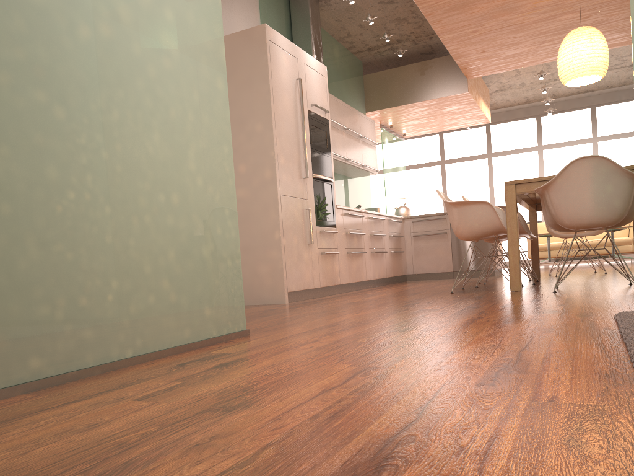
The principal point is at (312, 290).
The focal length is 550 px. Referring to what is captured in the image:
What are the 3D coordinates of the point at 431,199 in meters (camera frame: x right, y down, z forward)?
(2.73, -2.10, 12.53)

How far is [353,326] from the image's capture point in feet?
8.15

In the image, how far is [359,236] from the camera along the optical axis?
6.07m

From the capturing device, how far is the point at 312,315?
3214 millimetres

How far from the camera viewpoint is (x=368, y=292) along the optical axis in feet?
17.9

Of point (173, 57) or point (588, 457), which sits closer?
point (588, 457)

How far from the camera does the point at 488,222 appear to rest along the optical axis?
4203 mm

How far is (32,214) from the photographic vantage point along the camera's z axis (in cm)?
151

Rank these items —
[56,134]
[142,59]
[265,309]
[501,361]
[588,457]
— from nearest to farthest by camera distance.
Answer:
[588,457] < [501,361] < [56,134] < [142,59] < [265,309]

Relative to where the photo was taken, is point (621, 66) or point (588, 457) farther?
point (621, 66)

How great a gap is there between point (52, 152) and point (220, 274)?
0.86 m

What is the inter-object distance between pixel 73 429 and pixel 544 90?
9.82 meters

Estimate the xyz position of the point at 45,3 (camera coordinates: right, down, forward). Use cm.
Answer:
(-77, -83, 158)

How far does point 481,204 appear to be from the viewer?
4.18 meters

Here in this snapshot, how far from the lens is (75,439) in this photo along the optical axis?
3.26ft

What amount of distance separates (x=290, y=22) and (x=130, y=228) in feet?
17.7

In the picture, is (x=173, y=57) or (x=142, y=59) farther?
(x=173, y=57)

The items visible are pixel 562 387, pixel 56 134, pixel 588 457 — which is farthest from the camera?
pixel 56 134

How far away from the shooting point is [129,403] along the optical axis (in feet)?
4.13

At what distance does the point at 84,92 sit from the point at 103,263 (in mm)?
529

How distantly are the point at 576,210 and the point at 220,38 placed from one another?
99.2 inches

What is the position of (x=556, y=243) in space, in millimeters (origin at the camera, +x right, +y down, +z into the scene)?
(4343, -854, 9754)

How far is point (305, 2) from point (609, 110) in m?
7.58
